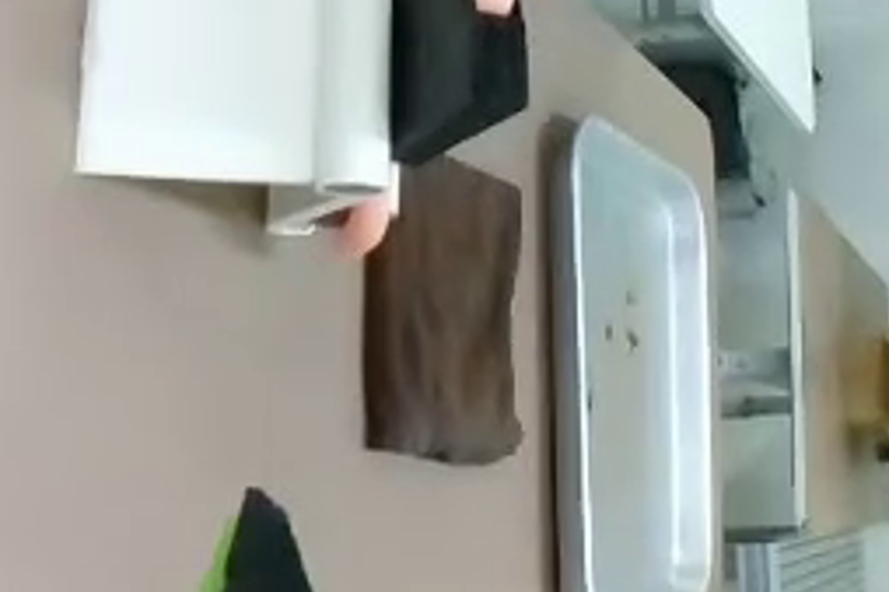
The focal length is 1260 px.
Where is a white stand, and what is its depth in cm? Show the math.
Position in the image: (239, 26)
Edge pixels: (85, 66), (386, 66)
Span in the image = 386 - 85 = 301 px
Real span ≈ 11.1 cm
Distance = focal length * real span / span in the image = 1260 * 11.1 / 301 = 46.5 cm
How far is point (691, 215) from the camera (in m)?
1.11
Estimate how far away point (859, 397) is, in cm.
271.9
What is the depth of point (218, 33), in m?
0.45
